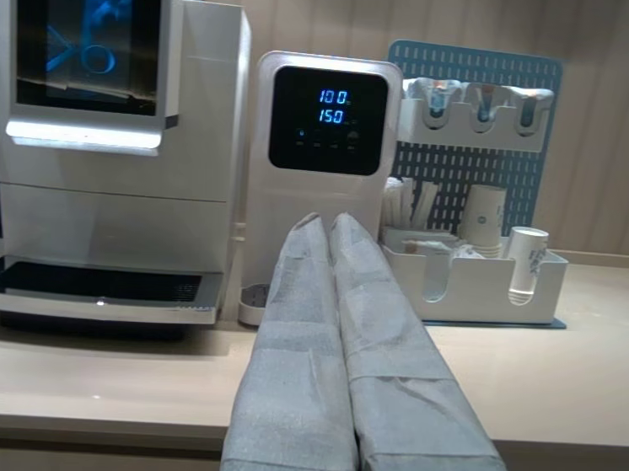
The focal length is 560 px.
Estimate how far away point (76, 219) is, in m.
0.71
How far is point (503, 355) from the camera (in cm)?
72.8
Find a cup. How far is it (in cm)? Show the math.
Pixel: (529, 241)
Endpoints: (513, 301), (531, 227)
Apparent size = √((531 − 513)² + (301 − 227)²) = 76 px
True size ≈ 11.2 cm
Depth = focal length × true size / apparent size = 560 × 11.2 / 76 = 82.5 cm
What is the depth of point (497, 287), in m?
0.81
